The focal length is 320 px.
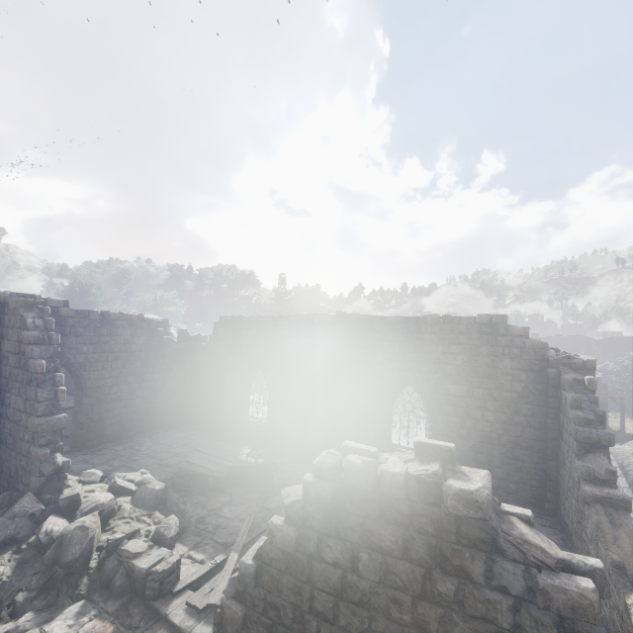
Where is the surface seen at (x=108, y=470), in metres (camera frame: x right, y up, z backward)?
(-8.56, -6.32, -13.02)

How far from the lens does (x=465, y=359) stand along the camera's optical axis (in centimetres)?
1283

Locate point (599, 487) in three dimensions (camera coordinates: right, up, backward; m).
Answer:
(6.90, -4.15, -7.70)

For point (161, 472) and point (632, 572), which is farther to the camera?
point (161, 472)

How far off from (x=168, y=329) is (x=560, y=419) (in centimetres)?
2163

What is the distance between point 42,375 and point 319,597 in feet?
32.4

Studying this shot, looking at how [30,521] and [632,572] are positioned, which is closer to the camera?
[632,572]

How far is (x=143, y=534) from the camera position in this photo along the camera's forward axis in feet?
27.8

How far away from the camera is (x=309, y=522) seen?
5004mm

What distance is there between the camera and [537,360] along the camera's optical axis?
463 inches

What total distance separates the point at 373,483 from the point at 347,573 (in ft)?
4.80

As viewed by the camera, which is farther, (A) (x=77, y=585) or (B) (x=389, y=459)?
(A) (x=77, y=585)

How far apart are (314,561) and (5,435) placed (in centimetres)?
1112

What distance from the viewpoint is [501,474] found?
12.0 metres

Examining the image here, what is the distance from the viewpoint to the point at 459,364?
509 inches

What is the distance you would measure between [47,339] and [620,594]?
50.6 ft

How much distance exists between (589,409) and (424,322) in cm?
602

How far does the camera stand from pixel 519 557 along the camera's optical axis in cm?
377

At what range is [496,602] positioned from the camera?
3838 mm

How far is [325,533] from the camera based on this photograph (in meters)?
4.87

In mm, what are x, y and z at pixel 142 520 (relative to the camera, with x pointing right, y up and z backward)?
(-4915, -5783, -8961)

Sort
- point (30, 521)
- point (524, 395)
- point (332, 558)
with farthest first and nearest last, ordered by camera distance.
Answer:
1. point (524, 395)
2. point (30, 521)
3. point (332, 558)

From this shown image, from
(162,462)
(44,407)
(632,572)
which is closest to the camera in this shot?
(632,572)
